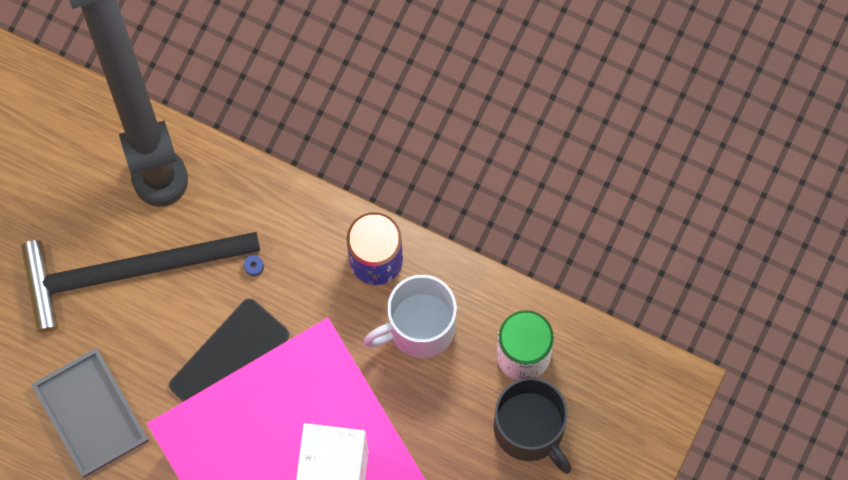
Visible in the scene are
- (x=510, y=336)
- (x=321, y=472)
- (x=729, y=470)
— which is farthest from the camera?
(x=729, y=470)

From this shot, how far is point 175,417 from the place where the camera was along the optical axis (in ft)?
11.206

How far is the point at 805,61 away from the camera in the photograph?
15.141ft

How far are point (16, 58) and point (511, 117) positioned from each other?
106.8 cm

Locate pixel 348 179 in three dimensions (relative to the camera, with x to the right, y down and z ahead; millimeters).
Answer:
(-116, -93, 4579)

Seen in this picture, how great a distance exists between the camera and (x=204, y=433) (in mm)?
3412

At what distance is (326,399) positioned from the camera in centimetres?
341.9

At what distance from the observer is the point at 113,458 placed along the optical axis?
3.626 metres

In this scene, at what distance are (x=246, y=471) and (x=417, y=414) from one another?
31.7 centimetres

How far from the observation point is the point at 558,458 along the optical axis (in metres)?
3.551

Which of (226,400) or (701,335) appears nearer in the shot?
(226,400)

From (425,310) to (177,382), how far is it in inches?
12.44

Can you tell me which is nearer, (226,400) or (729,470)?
(226,400)

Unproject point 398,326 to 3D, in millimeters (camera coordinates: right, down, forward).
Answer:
(-31, 106, 3667)

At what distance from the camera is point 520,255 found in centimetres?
455.1

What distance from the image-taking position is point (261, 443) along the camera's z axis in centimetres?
340.9

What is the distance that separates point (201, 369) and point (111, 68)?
1.503 ft
